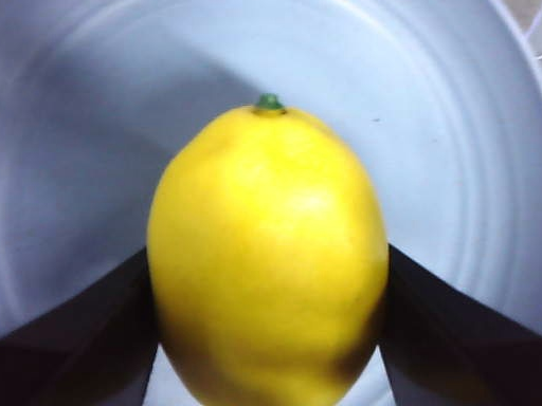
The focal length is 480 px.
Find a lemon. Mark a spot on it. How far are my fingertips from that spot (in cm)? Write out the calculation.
Where the fingertips would meet: pixel (267, 250), depth ≈ 13.3 cm
Lemon: pixel (267, 253), depth ≈ 9.1 cm
Forward = object depth - fingertip depth = 9.1 - 13.3 = -4.2 cm
Right of the fingertips ≈ 0.0 cm
Down from the fingertips ≈ -0.8 cm
Straight-line distance = √(forward² + right² + down²) = √((-4.2)² + 0.0² + (-0.8)²) = 4.3 cm
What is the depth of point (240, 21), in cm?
18.3
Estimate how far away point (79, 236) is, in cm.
16.7
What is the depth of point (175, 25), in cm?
17.8
